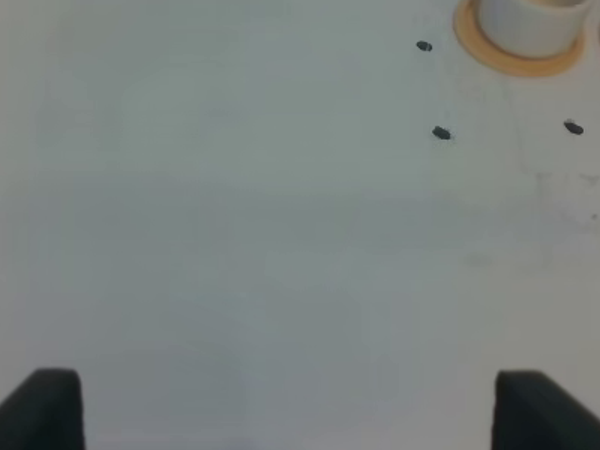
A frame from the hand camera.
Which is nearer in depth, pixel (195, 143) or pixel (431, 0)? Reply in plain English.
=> Of pixel (431, 0) and pixel (195, 143), the one nearer the lens is pixel (195, 143).
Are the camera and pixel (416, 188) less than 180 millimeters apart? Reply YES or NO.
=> NO
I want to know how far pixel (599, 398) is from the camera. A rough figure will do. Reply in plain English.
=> Relative to the camera, pixel (599, 398) sits at a depth of 348 millimeters.
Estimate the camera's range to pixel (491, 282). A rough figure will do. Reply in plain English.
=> Pixel (491, 282) has a depth from the camera of 374 millimeters.
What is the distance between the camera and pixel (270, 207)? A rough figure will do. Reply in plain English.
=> Pixel (270, 207) appears at a camera distance of 386 millimeters.
